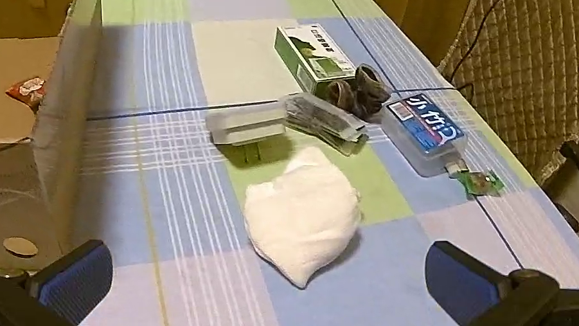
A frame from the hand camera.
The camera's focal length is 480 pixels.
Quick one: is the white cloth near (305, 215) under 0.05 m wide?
No

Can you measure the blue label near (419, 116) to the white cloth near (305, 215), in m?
About 0.182 m, straight-line.

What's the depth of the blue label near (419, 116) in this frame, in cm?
About 46.4 cm.

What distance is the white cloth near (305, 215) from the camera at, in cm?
Maybe 35.3 cm.

